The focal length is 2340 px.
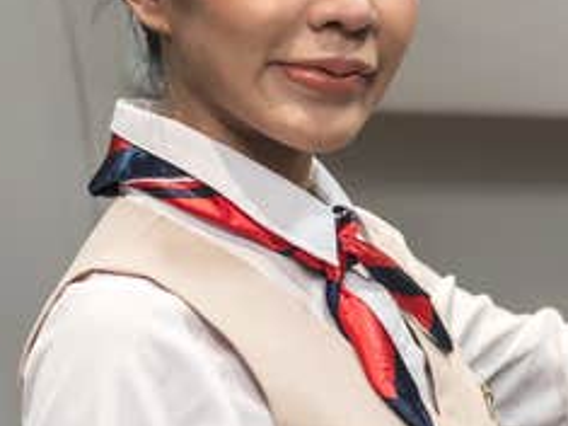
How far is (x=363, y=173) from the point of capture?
192 centimetres

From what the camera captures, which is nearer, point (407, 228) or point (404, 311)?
point (404, 311)

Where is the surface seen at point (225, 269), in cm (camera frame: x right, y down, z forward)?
(-3, 3, 119)

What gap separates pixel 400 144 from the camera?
6.21ft

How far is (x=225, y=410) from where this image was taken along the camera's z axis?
1.13 metres

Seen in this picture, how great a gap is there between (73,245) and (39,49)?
0.60ft

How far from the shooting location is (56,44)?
2.03 metres

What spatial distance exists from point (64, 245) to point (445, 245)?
0.38 meters

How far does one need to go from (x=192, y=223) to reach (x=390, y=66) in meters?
0.13

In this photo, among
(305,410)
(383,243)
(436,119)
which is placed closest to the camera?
(305,410)

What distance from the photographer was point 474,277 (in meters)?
1.91

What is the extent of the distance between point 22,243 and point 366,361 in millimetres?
954

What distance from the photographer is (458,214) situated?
6.22ft

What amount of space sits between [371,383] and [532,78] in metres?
0.59

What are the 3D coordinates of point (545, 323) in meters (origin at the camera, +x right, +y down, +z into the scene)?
(0.17, 0.07, 1.50)

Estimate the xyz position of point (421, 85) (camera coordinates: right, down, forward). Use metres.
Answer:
(0.10, -0.10, 1.78)

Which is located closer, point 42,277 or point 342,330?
point 342,330

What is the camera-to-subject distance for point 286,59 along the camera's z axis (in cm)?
117

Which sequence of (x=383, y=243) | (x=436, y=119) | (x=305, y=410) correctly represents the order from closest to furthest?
(x=305, y=410), (x=383, y=243), (x=436, y=119)

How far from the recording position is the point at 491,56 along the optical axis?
1.74 meters

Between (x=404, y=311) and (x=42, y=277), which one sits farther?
(x=42, y=277)

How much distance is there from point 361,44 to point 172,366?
192 mm

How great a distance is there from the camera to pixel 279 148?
4.13 feet
